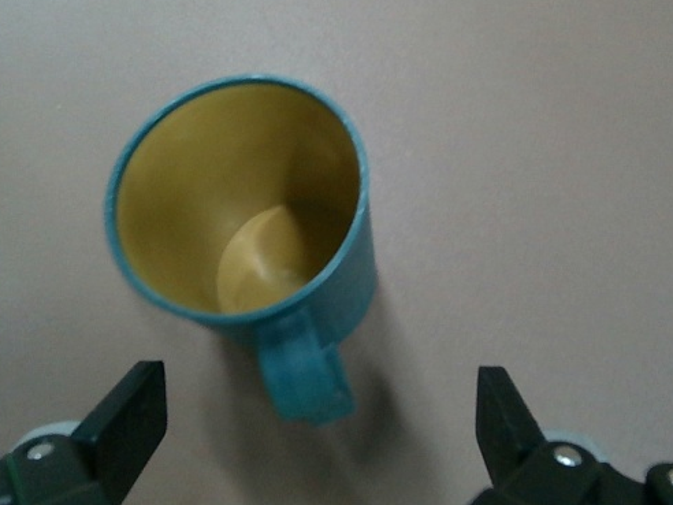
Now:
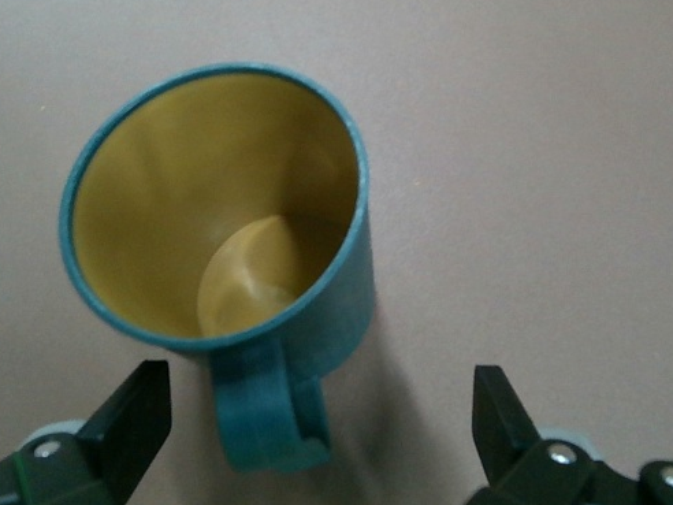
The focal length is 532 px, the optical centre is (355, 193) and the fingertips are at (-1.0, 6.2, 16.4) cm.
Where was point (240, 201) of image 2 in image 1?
[249, 195]
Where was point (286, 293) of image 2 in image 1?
[296, 275]
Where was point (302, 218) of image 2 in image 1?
[304, 207]
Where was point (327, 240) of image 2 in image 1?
[328, 225]
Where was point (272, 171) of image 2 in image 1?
[277, 167]
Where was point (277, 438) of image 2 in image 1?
[313, 390]
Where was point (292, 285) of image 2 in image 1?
[300, 267]
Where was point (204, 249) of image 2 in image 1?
[220, 239]
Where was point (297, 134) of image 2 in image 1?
[298, 135]
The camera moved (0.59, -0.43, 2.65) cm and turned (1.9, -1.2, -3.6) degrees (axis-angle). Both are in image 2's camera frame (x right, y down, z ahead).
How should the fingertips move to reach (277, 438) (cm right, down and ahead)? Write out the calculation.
Match in image 1: (313, 390)
Lens distortion: small
With the camera's turn undone = (313, 390) rotated by (-1.9, 1.2, 3.6) degrees = (311, 407)
Shift in x = 311 - 277 = 34 px
Pixels from centre = 311 - 355 = -44 px
Depth = (focal length * move right - pixels from centre * move ahead) / shift = (532 * 0.59 - (-44) * 2.65) / 34 = (313.88 - (-116.6)) / 34 = 430.48 / 34 = 12.7 cm
Right of the camera = (x - centre x) * depth / focal length = (277 - 355) * 12.7 / 532 = -1.9 cm
Down from the camera = (y - centre y) * depth / focal length = (438 - 193) * 12.7 / 532 = 5.8 cm
From the fingertips = (right, down, depth) - fingertips = (-1.9, 5.8, 12.7) - (-1.0, 6.2, 16.4) = (-0.9, -0.4, -3.7) cm
Is that point where the fingertips would close? maybe
